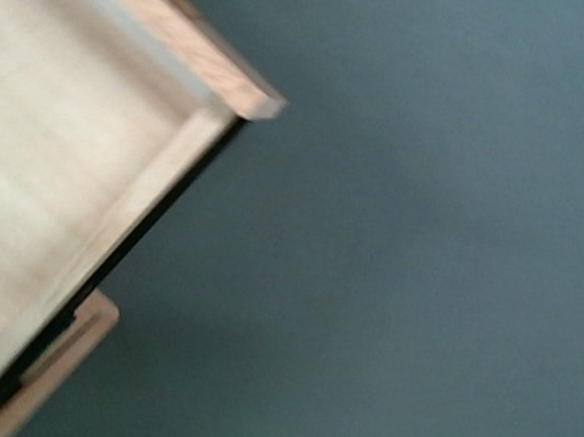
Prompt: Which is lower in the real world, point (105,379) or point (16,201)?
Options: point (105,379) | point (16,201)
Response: point (105,379)

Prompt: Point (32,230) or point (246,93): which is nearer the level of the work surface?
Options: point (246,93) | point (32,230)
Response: point (32,230)

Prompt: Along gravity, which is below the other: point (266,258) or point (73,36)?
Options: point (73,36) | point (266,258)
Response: point (266,258)

